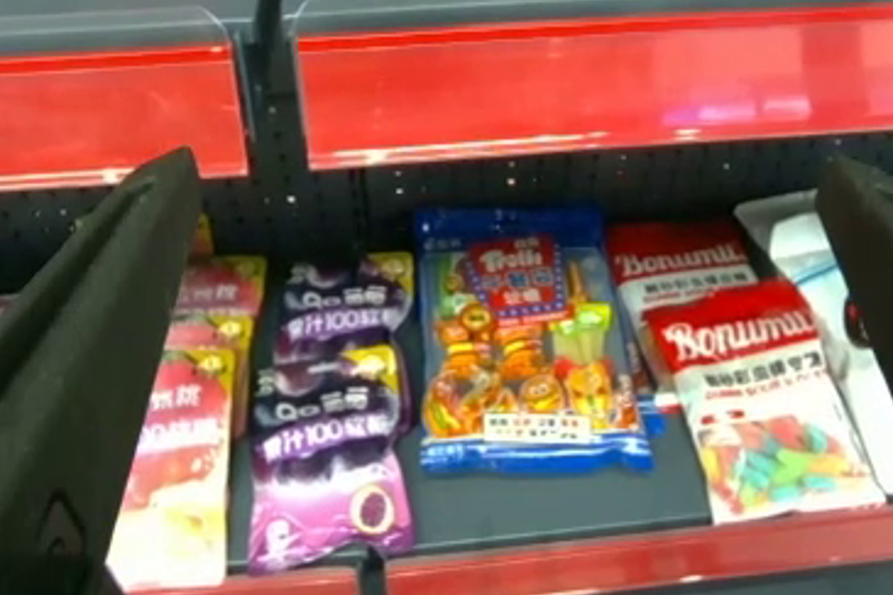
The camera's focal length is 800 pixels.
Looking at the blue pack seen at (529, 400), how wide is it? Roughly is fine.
about 15 cm
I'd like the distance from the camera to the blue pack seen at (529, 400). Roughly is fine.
about 58 cm
